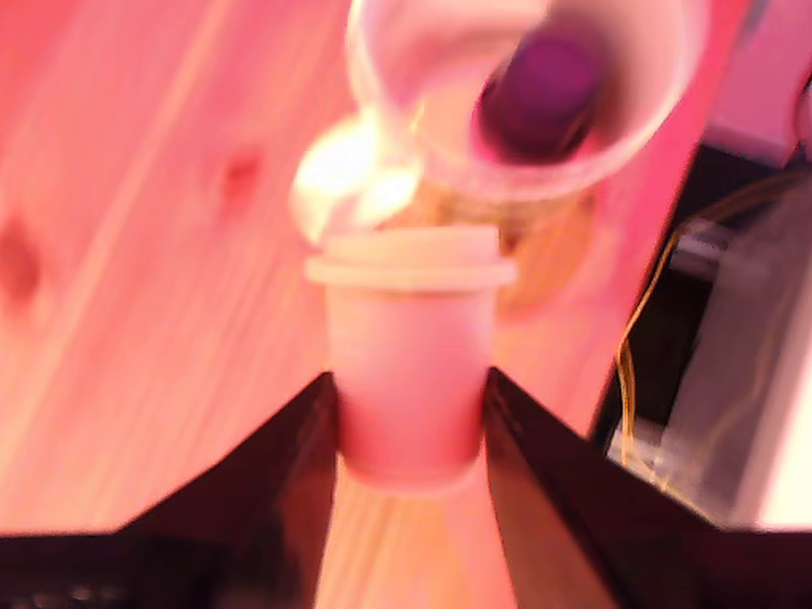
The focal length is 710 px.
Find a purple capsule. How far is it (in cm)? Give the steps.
Position in the image: (537, 104)
Edges: (501, 153), (596, 34)
Size in the image = sqrt((596 - 501)^2 + (153 - 34)^2) = 152 px
Real size: about 4.8 cm
Distance from the camera = focal length * real size / size in the image = 710 * 4.8 / 152 = 22.4 cm
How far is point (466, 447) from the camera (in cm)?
11.9
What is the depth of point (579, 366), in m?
0.234
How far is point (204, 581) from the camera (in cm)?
6.5
